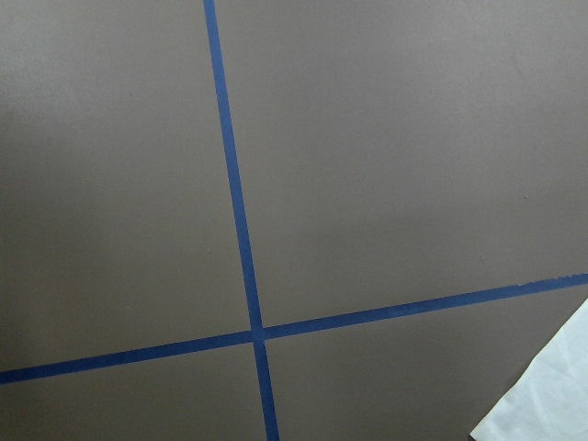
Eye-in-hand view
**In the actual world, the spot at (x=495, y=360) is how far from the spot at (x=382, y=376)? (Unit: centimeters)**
Estimated: 9.9 centimeters.

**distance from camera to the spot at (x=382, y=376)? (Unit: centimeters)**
36.2 centimeters.

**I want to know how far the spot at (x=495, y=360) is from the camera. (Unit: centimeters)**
It's roughly 36.6 centimeters from the lens.

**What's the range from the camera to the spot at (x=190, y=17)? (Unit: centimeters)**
Roughly 40.2 centimeters.

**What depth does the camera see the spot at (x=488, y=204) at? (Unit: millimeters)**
385 millimeters from the camera.

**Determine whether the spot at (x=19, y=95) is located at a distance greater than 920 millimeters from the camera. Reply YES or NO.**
NO

